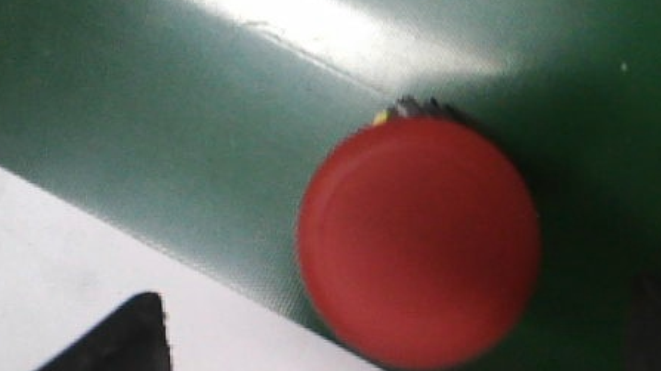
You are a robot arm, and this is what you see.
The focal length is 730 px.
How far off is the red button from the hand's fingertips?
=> 0.020 m
